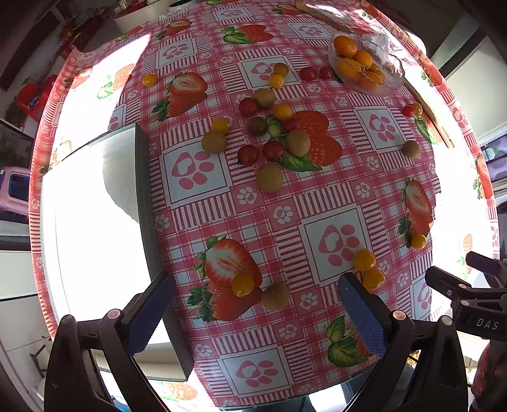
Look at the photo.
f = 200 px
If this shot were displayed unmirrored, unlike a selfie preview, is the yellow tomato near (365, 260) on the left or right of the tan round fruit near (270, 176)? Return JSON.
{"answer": "right"}
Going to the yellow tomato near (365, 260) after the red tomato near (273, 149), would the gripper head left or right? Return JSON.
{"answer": "right"}
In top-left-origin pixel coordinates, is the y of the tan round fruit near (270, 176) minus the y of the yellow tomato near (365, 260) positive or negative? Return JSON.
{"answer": "negative"}
